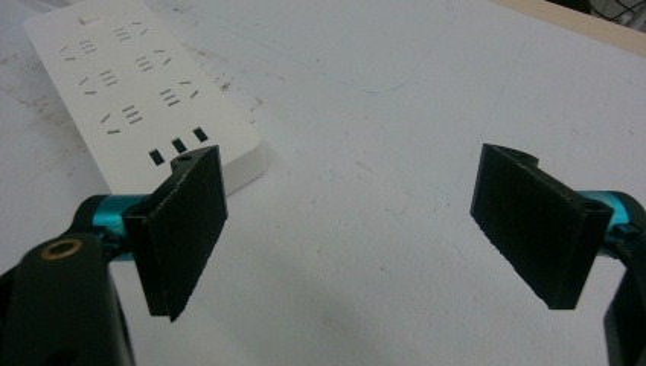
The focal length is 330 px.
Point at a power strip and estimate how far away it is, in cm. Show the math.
Pixel: (148, 109)
Edge pixels: (81, 131), (198, 69)
Size in pixels = √((198 - 81)² + (131 - 69)²) = 132 px
Physical size ≈ 8.3 cm
Depth = focal length · physical size / size in pixels = 330 · 8.3 / 132 = 20.8 cm
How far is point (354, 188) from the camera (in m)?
0.22
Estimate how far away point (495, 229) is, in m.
0.10
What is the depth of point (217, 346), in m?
0.17
